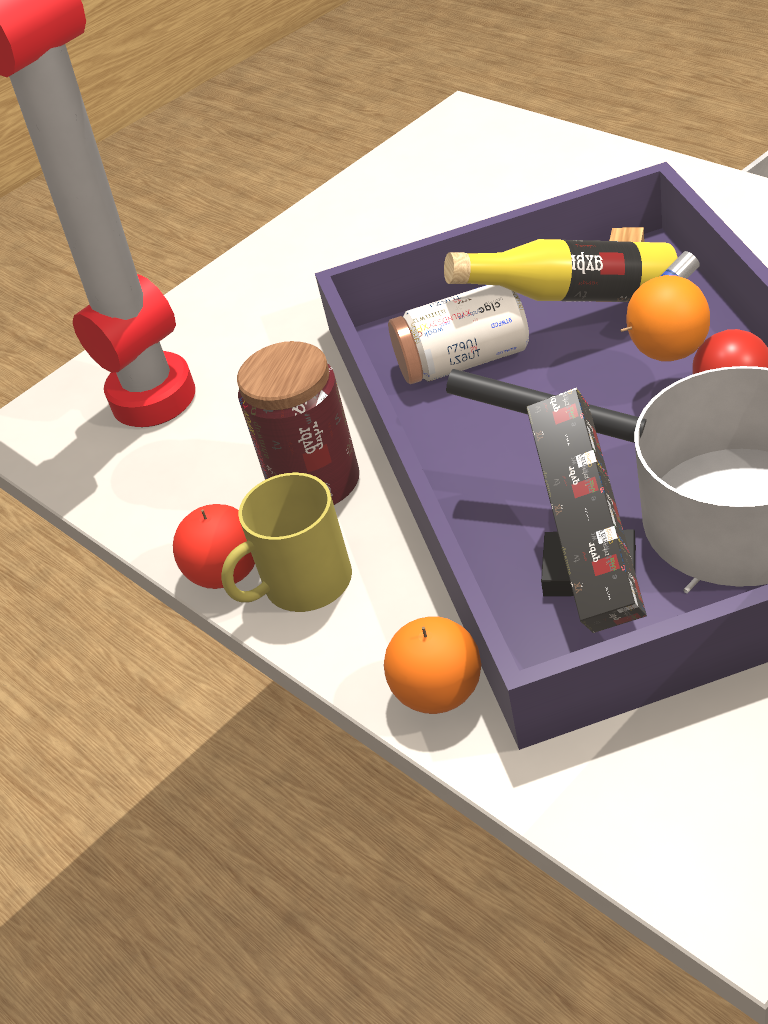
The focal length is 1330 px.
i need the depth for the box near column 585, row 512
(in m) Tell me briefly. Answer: Approximately 1.06 metres.
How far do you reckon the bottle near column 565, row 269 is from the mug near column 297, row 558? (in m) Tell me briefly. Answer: Roughly 0.41 metres.
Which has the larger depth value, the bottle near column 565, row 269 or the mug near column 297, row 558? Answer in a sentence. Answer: I think the bottle.
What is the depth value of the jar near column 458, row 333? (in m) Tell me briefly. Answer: 1.31 metres, roughly.
